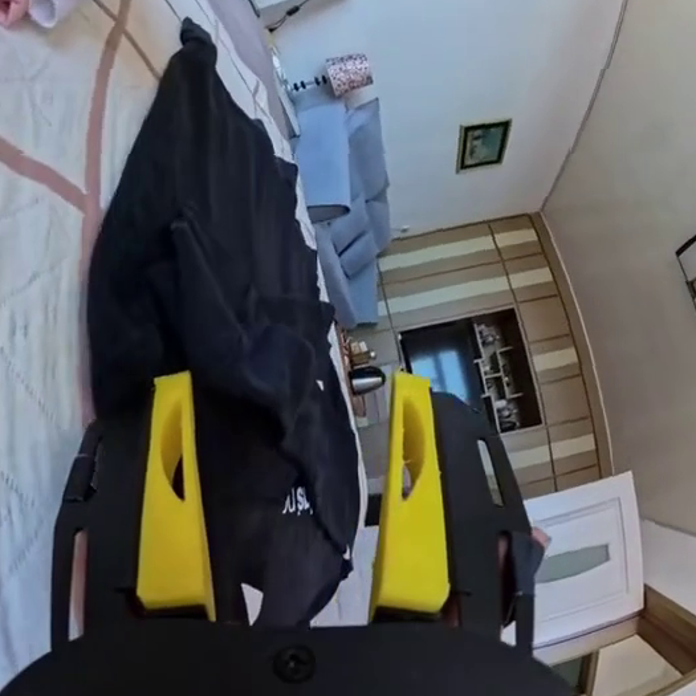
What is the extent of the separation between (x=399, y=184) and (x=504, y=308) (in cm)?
181.0

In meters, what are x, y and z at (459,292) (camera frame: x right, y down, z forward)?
(1.311, -0.653, 4.294)

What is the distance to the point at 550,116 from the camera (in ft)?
9.177

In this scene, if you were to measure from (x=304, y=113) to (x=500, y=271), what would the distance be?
300.7cm

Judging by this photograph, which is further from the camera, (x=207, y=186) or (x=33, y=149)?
(x=207, y=186)

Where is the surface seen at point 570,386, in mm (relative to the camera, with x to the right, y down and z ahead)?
(2512, 377, 3811)

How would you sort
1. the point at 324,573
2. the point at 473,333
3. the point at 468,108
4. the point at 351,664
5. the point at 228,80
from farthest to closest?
1. the point at 473,333
2. the point at 468,108
3. the point at 228,80
4. the point at 324,573
5. the point at 351,664

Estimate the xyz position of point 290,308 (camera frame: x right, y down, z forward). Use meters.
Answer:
(-0.077, -0.055, 0.504)

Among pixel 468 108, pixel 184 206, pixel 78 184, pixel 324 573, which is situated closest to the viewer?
pixel 78 184

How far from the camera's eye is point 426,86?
7.974ft

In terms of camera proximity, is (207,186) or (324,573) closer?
(207,186)

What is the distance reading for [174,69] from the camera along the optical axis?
0.281 m

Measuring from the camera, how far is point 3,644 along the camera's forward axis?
5.5cm

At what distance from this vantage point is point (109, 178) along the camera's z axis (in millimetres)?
174

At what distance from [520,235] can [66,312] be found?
4.997m

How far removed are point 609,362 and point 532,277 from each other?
4.328ft

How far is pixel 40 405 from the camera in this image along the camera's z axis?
102 mm

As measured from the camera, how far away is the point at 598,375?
12.047 feet

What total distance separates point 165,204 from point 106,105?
82 mm

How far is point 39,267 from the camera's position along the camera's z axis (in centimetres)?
11.3

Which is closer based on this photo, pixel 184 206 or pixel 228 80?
pixel 184 206

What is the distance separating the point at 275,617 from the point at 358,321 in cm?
363.0

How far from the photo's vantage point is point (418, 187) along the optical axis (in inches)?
144.52
